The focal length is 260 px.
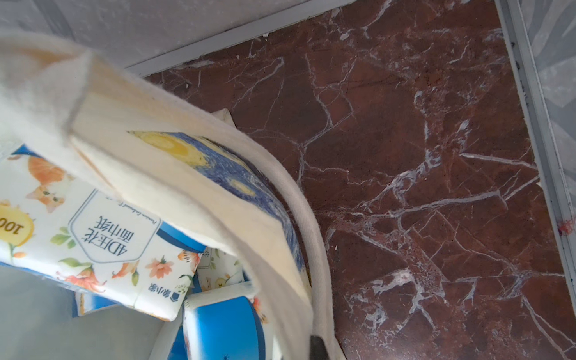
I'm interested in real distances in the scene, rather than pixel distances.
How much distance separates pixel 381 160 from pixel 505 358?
0.870 feet

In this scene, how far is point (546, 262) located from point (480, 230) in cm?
8.0

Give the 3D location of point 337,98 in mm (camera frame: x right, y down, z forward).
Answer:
(66, -98, 346)

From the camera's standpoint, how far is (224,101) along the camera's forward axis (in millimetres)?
375

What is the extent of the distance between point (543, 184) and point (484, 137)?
8.3 cm

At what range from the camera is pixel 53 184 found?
0.554 ft

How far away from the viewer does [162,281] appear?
17.9 cm

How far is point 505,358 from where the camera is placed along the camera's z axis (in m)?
0.29

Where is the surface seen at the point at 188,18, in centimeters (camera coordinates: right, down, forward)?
(-13.2, -20.0, 37.3)

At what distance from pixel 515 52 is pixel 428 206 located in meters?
0.20

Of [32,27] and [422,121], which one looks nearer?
[422,121]

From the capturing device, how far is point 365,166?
333 mm

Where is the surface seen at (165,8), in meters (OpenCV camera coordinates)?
(-0.156, -0.203, 0.361)

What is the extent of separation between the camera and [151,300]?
175mm

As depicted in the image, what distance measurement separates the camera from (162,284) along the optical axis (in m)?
0.18

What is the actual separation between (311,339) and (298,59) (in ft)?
1.11

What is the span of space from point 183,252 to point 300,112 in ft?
0.76

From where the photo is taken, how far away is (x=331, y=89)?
1.142 feet

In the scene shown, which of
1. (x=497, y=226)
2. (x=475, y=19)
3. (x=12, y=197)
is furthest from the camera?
(x=475, y=19)

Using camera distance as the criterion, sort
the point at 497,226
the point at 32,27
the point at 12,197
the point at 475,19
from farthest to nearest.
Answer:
the point at 32,27 > the point at 475,19 > the point at 497,226 > the point at 12,197

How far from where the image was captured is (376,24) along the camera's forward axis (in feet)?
1.12

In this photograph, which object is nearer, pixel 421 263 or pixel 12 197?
pixel 12 197
